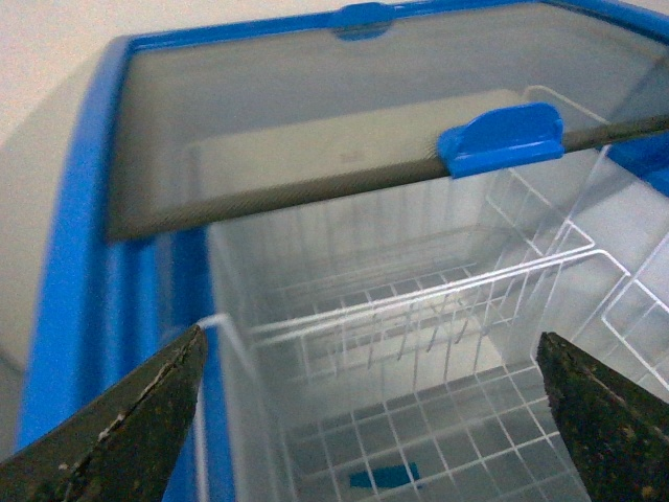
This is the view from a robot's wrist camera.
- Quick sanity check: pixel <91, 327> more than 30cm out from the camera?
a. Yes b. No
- b.
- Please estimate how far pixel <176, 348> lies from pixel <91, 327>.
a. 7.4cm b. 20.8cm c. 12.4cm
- c.
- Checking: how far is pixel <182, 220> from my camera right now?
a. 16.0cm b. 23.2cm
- b.
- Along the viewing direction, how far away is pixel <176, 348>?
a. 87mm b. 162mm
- a.
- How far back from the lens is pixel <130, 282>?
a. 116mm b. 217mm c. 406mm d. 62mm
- b.
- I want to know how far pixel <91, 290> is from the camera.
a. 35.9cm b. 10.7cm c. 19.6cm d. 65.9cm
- c.
